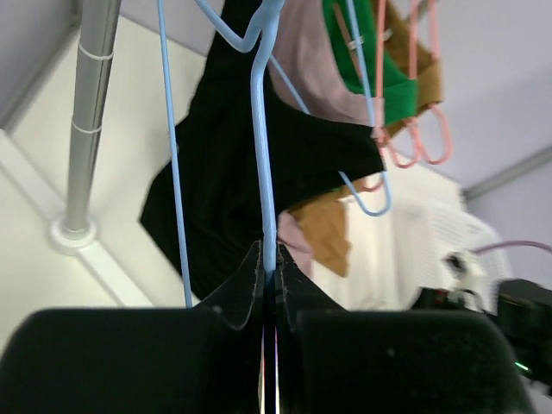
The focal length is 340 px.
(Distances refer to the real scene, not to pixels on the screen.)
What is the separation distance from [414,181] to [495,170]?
27.8 centimetres

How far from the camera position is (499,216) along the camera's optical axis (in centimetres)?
102.4

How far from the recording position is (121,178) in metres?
0.553

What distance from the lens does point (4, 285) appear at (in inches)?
16.46

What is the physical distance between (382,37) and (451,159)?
0.658 m

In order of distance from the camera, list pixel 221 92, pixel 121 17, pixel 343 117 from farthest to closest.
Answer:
pixel 121 17 → pixel 221 92 → pixel 343 117

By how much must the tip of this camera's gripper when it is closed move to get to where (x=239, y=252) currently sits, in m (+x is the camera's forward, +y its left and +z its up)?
(0.391, 0.059, -0.048)

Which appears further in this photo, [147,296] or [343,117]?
[147,296]

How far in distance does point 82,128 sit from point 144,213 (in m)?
0.281

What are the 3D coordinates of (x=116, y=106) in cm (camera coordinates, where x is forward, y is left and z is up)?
(61.1, 29.4, 19.0)

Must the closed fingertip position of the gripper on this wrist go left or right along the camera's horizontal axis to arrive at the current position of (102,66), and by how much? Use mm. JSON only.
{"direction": "left", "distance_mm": 120}

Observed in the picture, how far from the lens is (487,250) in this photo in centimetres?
85.9

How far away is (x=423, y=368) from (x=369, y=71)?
19.18 inches

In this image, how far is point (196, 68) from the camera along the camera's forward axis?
752 mm

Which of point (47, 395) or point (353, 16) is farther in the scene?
point (353, 16)

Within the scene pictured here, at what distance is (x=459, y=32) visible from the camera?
0.677m

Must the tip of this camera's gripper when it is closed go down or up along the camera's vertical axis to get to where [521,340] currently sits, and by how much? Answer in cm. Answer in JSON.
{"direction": "down", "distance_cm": 13.9}

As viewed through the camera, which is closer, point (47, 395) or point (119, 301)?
point (47, 395)

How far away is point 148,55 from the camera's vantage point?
0.702 m

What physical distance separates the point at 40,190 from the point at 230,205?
10.59 inches

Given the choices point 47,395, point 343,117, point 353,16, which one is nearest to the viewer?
point 47,395

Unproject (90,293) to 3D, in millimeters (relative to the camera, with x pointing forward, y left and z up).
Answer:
(457, 257, -114)

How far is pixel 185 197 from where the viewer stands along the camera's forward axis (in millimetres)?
526

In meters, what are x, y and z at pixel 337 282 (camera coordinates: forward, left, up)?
(0.671, -0.120, -0.144)

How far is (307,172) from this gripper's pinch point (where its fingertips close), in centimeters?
23.1

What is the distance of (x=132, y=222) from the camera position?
529mm

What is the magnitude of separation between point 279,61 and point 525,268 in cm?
88.4
